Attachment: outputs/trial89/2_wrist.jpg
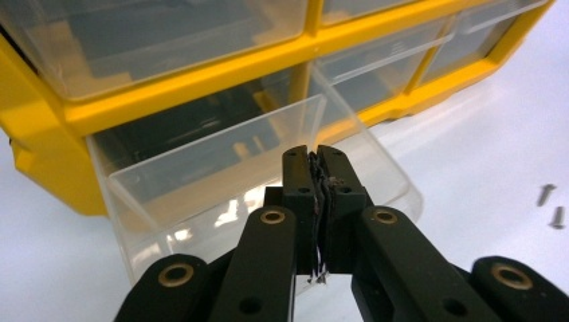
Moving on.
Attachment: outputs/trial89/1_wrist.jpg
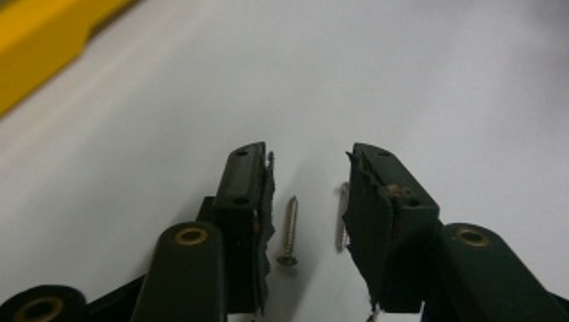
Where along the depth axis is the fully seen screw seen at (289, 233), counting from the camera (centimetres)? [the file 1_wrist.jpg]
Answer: 12.6
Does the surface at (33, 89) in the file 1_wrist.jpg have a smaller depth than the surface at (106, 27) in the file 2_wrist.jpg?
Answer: nope
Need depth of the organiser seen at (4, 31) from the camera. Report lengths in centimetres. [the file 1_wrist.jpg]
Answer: 12.2
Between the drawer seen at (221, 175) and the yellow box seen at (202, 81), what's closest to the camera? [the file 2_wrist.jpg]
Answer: yellow box
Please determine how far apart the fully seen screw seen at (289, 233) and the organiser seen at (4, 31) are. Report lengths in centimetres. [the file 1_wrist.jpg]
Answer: 11.5
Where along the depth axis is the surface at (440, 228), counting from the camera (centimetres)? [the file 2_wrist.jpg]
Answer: 22.5
